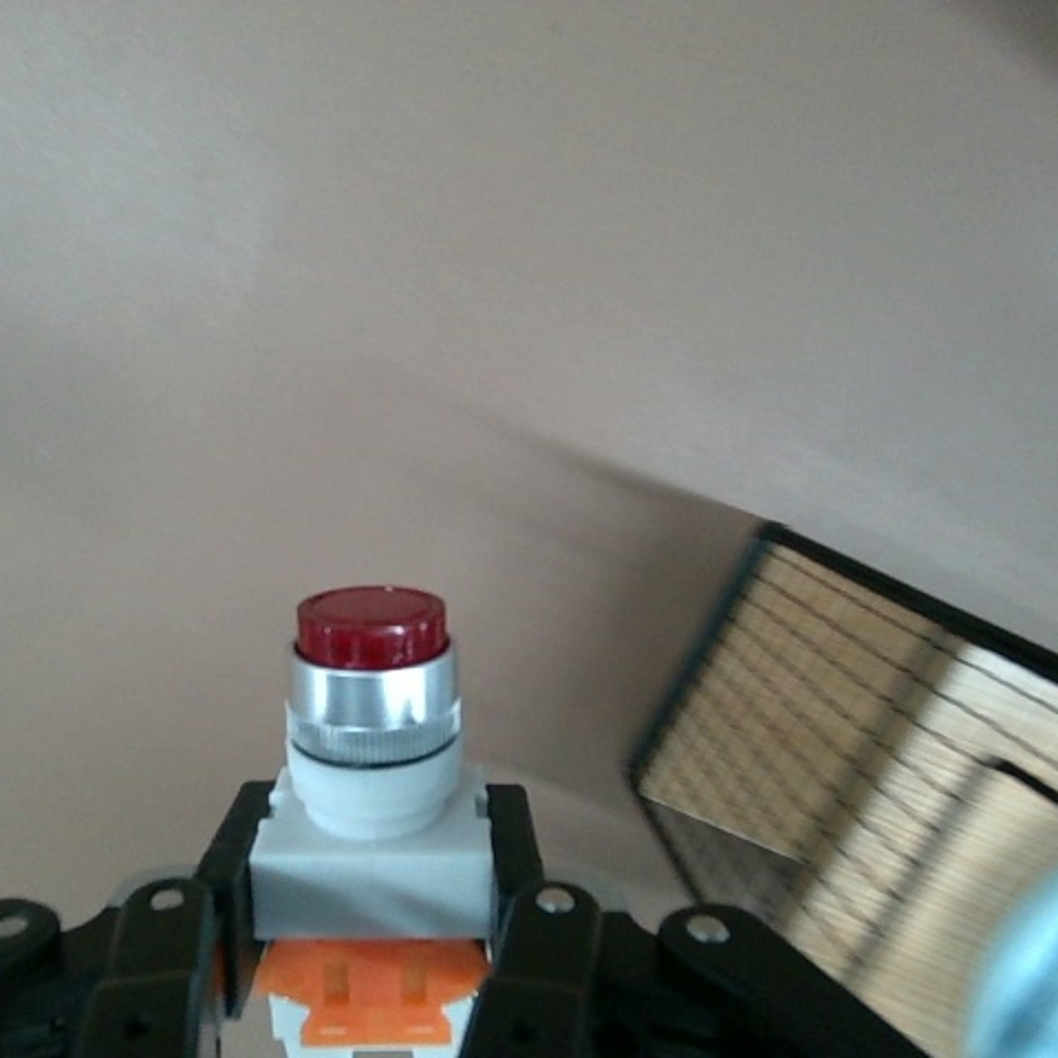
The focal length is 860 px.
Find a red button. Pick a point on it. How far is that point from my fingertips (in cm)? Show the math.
Where the fingertips would meet: at (380, 861), depth ≈ 16.4 cm
Red button: at (380, 627), depth ≈ 12.8 cm
Forward = object depth - fingertip depth = 12.8 - 16.4 = -3.6 cm
Right of the fingertips ≈ 0.2 cm
Down from the fingertips ≈ -4.9 cm
Distance = √(forward² + right² + down²) = √((-3.6)² + 0.2² + (-4.9)²) = 6.1 cm
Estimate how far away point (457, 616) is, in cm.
44.6
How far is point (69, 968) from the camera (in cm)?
10.9
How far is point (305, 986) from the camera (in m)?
0.133
